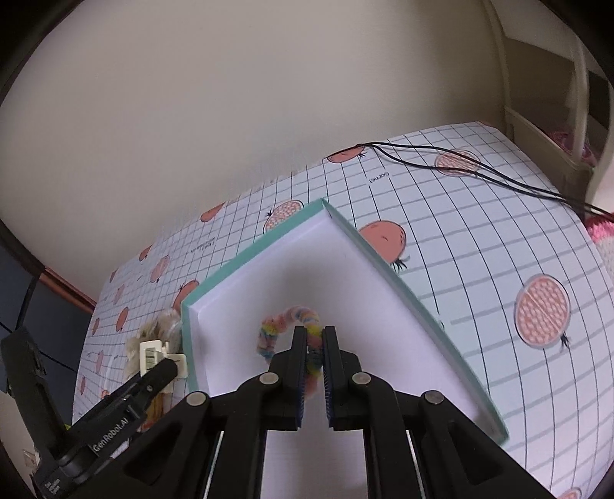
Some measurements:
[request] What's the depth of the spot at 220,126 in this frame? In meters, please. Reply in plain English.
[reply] 0.369m or so.
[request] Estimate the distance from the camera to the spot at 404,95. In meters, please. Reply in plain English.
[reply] Maybe 0.309m.
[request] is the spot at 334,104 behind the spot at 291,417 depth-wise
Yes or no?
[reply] Yes.
